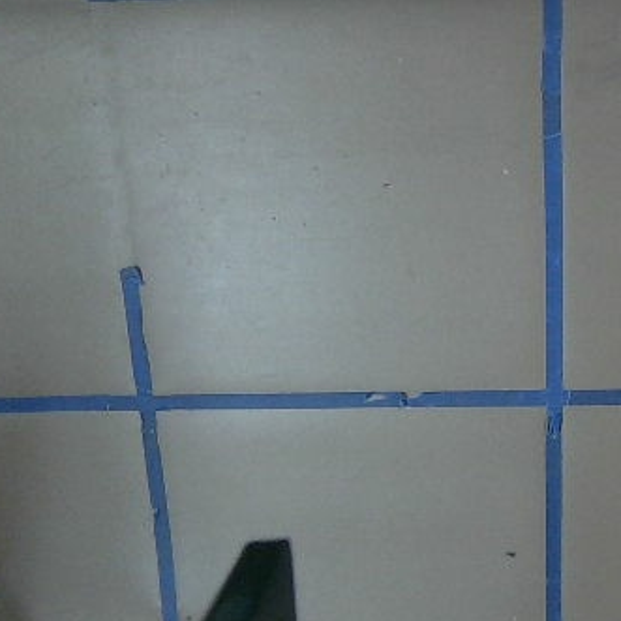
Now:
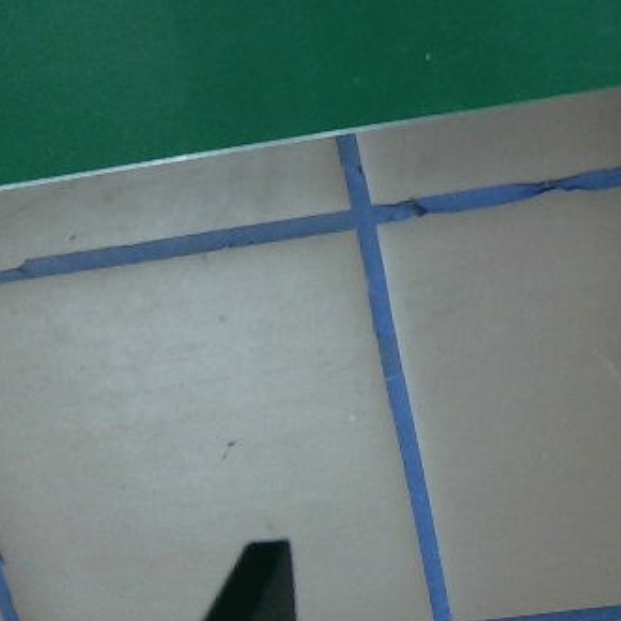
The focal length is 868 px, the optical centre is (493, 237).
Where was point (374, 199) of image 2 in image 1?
out of view
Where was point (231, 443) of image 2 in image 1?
[387, 184]
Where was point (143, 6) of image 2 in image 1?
out of view
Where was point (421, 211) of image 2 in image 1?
out of view
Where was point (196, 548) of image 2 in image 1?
[332, 287]
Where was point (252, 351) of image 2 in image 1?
[423, 95]
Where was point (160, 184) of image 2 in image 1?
out of view
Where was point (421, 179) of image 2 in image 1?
out of view
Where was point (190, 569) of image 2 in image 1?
[323, 308]
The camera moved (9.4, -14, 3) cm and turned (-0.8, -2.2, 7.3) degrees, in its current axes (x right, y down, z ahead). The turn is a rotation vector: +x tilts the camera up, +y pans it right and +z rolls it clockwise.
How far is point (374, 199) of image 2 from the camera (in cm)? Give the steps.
In image 1: out of view, so can't triangulate
Estimated depth ≈ 42.4 cm
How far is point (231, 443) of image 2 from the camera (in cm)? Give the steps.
In image 1: (387, 184)
Lens distortion: small
Corrected for the turn = (387, 184) rotated by (0.8, 2.2, -7.3) degrees = (414, 184)
Disparity in y = 184 − 443 = -259 px
Pixels from centre = 184 − 237 = -53 px
Depth = (focal length × move down − pixels from centre × move ahead) / disparity = (868 × (-14) − (-53) × 3) / (-259) = (-12152 − (-159)) / (-259) = -11993 / (-259) = 46.3 cm
